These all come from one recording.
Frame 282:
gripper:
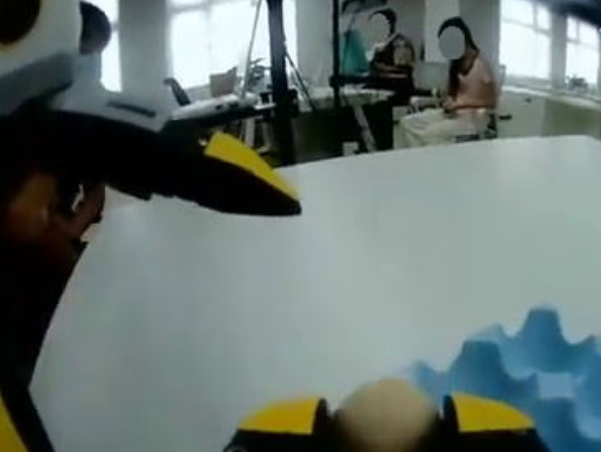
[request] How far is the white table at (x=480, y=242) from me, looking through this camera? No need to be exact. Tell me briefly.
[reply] About 0.3 m.
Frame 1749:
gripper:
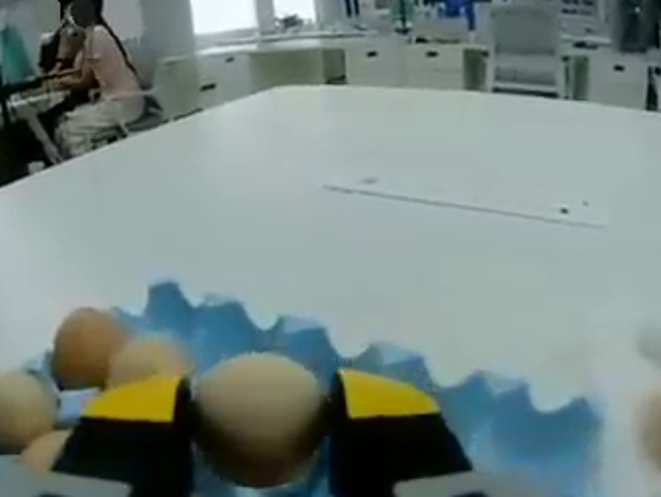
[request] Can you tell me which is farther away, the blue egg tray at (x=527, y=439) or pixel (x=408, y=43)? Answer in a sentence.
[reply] It would be pixel (x=408, y=43).
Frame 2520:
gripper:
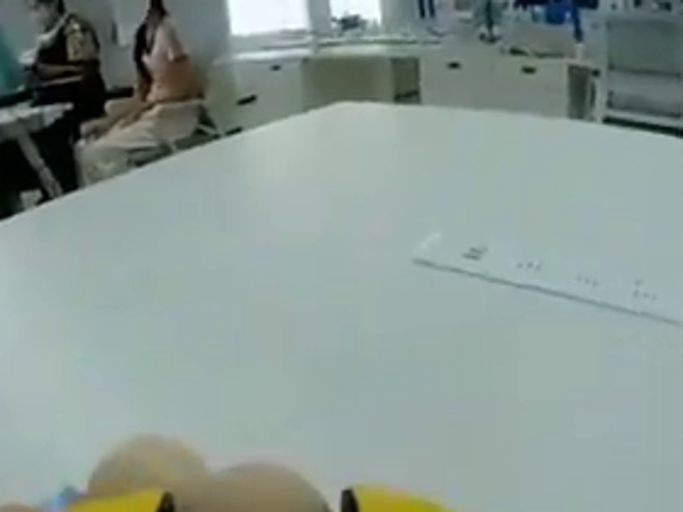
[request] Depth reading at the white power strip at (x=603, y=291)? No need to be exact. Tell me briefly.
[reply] Looks like 0.3 m.
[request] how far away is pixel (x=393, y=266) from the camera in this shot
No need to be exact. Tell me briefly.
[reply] Maybe 0.3 m.
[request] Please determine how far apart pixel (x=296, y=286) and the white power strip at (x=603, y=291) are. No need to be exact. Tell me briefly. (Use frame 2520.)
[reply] Best guess: 0.2 m.
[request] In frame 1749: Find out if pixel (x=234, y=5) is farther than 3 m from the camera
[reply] yes
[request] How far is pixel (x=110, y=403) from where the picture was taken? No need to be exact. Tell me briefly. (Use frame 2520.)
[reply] 0.2 m or so.
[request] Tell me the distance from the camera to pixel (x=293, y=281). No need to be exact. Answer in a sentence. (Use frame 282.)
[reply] Its depth is about 0.3 m.
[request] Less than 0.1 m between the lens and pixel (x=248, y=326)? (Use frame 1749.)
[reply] no
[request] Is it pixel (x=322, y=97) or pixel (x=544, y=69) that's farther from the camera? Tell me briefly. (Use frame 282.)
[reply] Probably pixel (x=544, y=69).
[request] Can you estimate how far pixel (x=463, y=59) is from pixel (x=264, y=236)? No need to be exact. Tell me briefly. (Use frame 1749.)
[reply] About 2.3 m.
